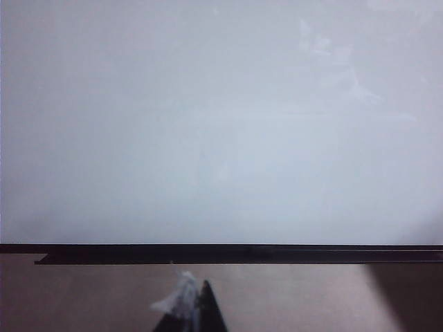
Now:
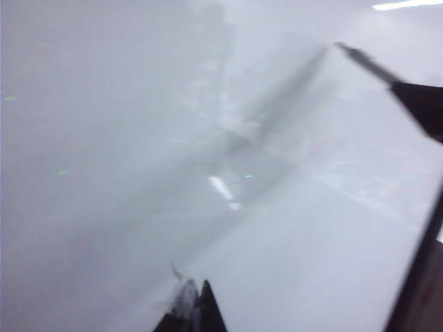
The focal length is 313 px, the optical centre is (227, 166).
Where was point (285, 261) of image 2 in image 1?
out of view
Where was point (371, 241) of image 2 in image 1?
out of view
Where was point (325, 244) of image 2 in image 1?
out of view
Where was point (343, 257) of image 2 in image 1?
out of view
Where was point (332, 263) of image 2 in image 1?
out of view
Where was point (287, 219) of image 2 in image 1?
out of view
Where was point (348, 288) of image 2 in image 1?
out of view
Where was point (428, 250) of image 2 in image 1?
out of view
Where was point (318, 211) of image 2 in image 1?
out of view
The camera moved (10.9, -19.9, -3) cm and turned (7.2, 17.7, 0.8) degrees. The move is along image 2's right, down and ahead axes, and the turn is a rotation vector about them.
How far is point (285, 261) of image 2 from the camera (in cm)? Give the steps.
Match in image 1: out of view, so can't triangulate
Depth ≈ 47.7 cm
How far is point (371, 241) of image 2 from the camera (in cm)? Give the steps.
Match in image 1: out of view, so can't triangulate
Depth ≈ 55.3 cm
